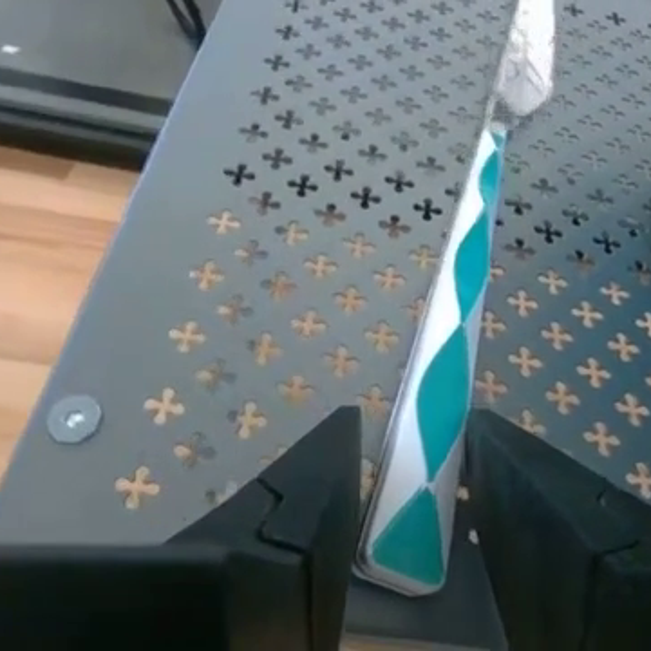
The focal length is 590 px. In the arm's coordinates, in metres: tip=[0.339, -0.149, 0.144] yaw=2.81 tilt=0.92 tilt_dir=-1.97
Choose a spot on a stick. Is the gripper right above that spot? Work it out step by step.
Stick: at (465, 272)
Spot straight below the gripper: (426, 428)
Error right in the image ≈ 0.011 m
Error up in the image ≈ 0.038 m
Image right, in the arm's axes = (cos(yaw), sin(yaw)) = (cos(2.81), sin(2.81)) = (-0.946, 0.326)
Image up, in the arm's axes = (-sin(yaw), cos(yaw)) = (-0.326, -0.946)
Move = error right × image right + error up × image up = 0.011 × (-0.946, 0.326) + 0.038 × (-0.326, -0.946) = (-0.023, -0.032) m
New position = tip + move = (0.339, -0.149) + (-0.023, -0.032) = (0.316, -0.181) m
Length of the move = √((-0.023)² + (-0.032)²) = 0.039 m
Lined up (within 0.02 m)? 0.039 ≥ 0.02, so no
